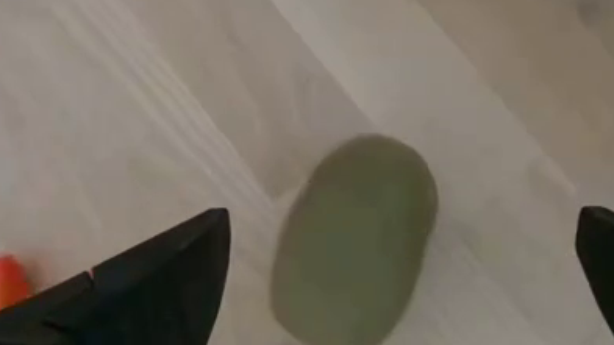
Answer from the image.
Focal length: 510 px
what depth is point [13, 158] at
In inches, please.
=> It's about 8.3 in away.
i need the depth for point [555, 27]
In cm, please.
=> Depth: 19.4 cm.
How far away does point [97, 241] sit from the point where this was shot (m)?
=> It's 0.205 m away.
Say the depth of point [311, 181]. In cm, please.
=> About 19.7 cm from the camera.
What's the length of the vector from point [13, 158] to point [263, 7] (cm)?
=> Somewhere around 11.6 cm.
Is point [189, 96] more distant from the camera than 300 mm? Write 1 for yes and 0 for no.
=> 0
